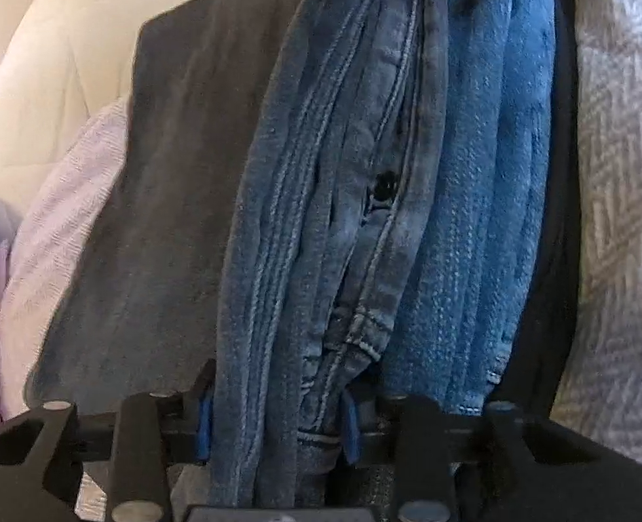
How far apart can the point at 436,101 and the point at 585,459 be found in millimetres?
112

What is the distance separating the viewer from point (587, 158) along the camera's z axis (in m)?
0.16

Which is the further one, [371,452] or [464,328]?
[464,328]

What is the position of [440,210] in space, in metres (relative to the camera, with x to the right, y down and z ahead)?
(0.036, -0.015, 0.145)

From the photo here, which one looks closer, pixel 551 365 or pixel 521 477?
pixel 521 477

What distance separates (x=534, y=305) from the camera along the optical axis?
0.16 metres

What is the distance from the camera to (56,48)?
1.493ft

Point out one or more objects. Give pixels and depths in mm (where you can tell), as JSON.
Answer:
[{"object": "bunched blue jeans", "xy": [356, 178]}, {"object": "grey cloth", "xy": [173, 178], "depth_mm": 236}]

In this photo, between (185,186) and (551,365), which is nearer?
(551,365)

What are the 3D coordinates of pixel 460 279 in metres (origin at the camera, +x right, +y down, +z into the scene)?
(0.042, 0.005, 0.143)

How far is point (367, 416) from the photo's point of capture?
107 mm

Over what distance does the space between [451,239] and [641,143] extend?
82mm

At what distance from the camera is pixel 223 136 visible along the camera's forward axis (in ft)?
0.75

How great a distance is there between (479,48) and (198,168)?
0.14 metres

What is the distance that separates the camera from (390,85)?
14.7 centimetres

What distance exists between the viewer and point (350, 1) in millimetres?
152

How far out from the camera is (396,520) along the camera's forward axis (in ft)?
0.21

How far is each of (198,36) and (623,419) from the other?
0.29m
